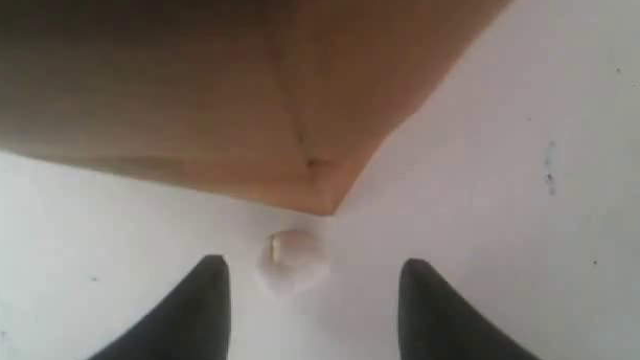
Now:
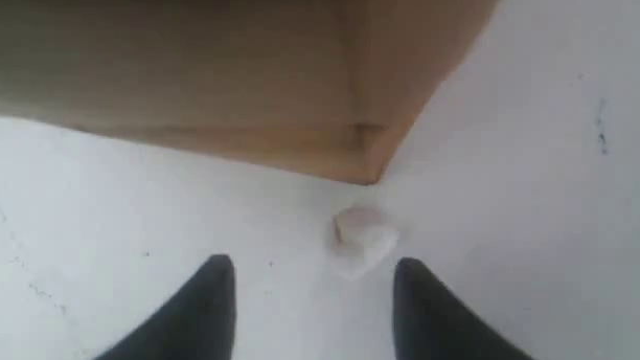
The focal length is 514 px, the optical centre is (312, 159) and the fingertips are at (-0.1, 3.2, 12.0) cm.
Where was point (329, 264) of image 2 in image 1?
[261, 286]
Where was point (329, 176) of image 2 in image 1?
[280, 205]
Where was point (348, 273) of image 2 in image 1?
[276, 296]
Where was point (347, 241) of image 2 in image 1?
[278, 262]
